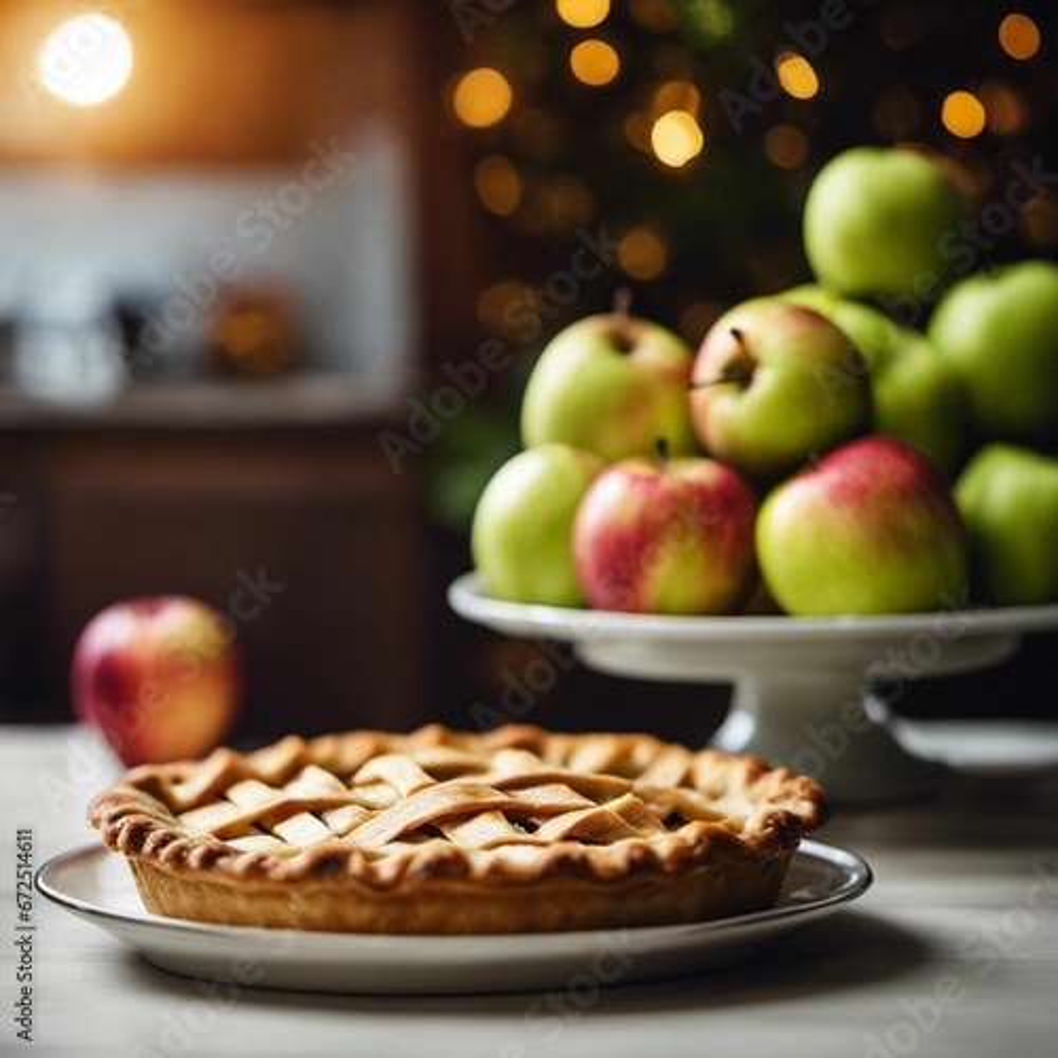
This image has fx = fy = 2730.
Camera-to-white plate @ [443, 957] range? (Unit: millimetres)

839 millimeters

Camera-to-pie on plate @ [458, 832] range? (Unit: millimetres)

897 millimeters

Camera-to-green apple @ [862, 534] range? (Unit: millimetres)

1143 millimeters

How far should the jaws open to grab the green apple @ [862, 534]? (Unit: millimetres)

86 millimeters

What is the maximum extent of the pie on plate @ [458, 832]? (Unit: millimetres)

238 millimeters

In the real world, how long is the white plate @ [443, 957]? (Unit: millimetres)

256 millimeters

